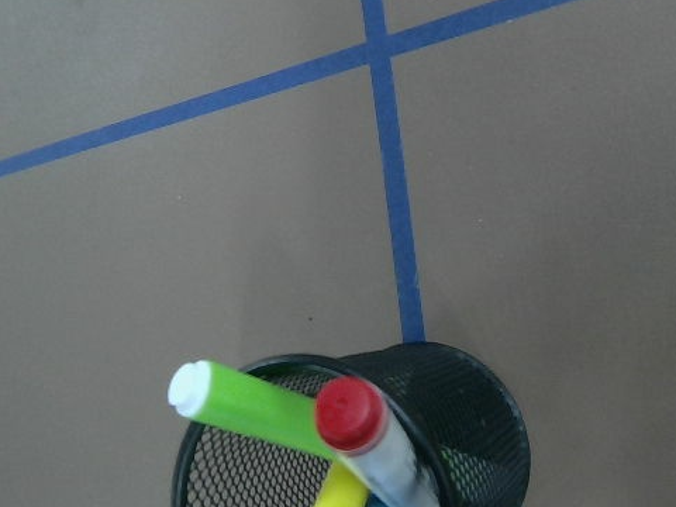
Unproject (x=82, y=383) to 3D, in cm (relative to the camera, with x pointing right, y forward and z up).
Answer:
(-13.7, 35.8, -7.0)

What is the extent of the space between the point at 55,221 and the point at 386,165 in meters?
0.21

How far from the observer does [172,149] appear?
1.100 feet

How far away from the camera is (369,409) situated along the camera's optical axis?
0.14m

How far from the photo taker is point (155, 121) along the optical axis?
34.2cm

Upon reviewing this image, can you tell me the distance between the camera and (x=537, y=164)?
24.8cm

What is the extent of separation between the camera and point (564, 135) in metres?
0.24

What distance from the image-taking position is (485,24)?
260 millimetres

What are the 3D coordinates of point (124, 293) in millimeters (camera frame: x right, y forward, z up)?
(-112, 346, -21)

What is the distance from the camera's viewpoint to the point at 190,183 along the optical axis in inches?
12.94

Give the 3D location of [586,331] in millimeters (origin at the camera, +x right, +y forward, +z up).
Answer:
(91, 238, -29)

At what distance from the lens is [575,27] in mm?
243

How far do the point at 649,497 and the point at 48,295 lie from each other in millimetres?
315

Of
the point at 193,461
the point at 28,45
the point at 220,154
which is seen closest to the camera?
the point at 193,461

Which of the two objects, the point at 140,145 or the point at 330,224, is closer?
the point at 330,224

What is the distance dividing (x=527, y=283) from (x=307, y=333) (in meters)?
0.10

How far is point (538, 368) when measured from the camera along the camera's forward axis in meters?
0.24

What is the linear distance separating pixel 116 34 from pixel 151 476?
235mm

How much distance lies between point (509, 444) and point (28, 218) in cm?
29.8

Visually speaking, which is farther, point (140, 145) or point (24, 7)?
point (24, 7)

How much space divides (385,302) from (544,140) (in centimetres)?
9.2

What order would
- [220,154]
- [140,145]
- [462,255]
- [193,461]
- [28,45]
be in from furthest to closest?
[28,45] → [140,145] → [220,154] → [462,255] → [193,461]

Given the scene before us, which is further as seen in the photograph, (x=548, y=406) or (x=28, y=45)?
(x=28, y=45)
